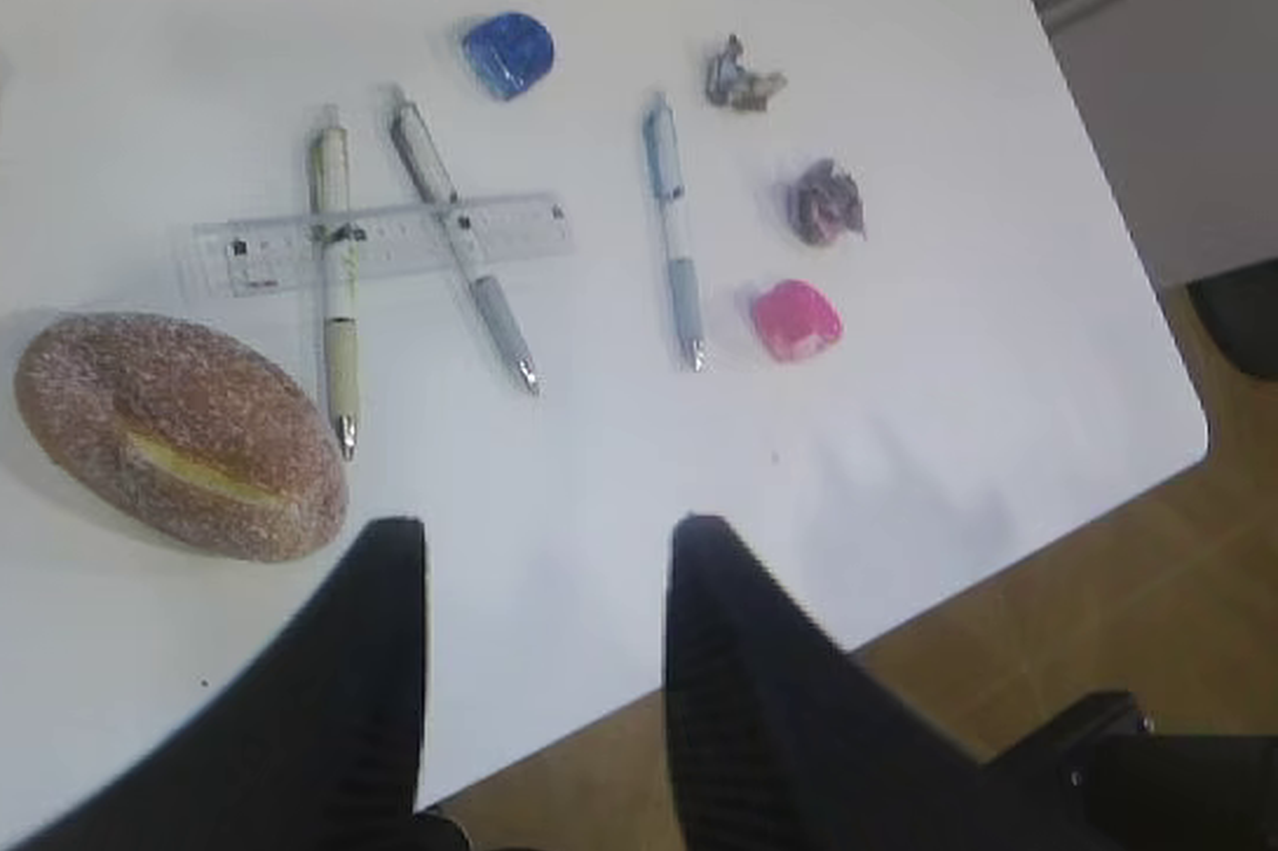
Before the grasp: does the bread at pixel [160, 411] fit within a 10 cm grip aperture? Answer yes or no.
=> yes
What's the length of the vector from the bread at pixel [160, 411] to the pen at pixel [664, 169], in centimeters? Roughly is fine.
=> I get 30 cm.
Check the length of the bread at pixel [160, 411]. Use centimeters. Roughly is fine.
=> It comes to about 11 cm.
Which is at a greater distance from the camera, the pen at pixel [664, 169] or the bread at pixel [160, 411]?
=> The pen, it's more distant.
